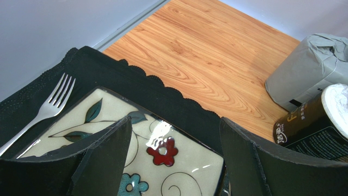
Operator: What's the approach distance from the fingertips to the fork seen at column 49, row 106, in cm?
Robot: Around 6.3 centimetres forward.
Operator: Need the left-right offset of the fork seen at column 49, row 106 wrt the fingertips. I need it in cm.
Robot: Estimate: 17.3 centimetres to the left.
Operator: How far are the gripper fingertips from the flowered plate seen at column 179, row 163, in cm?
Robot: That's about 9.6 centimetres.
